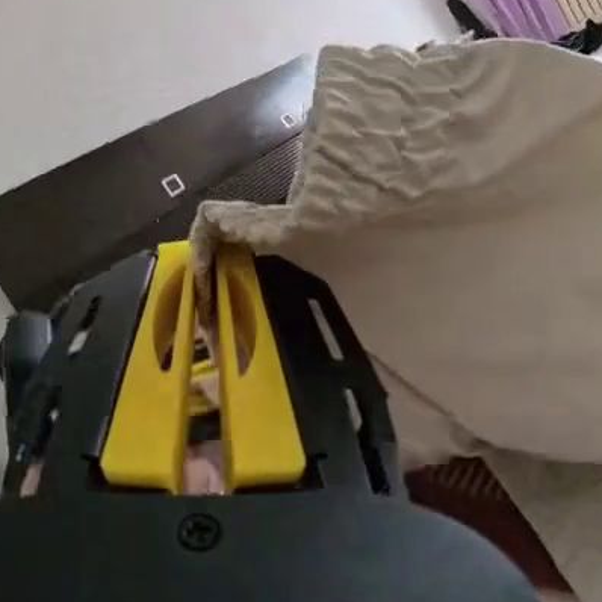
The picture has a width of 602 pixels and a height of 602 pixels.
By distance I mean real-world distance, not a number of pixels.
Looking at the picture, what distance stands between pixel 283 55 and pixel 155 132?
3.823ft

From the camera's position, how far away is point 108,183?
5.642ft

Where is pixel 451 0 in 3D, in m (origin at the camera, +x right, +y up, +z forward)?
(1.968, 3.322, 4.135)

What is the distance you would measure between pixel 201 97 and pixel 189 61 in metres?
0.231

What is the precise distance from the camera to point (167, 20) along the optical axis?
1957 millimetres

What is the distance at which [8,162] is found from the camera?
1.476 m

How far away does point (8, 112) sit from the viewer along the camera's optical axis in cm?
145.9

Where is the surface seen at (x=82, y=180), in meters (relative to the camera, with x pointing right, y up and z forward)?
(-0.955, 0.505, 1.660)

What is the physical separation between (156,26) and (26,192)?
1207 millimetres

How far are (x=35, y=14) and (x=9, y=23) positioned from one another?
0.488 ft

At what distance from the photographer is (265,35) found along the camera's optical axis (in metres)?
2.397

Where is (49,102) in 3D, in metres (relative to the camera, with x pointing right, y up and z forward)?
(-1.143, 0.881, 1.577)

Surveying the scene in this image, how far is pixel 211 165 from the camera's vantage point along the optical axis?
2011 mm

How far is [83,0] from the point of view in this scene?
1.643 m

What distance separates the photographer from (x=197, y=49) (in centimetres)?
207.7

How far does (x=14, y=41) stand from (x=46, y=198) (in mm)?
825

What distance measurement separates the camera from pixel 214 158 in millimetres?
2026

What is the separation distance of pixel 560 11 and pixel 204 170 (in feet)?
15.020
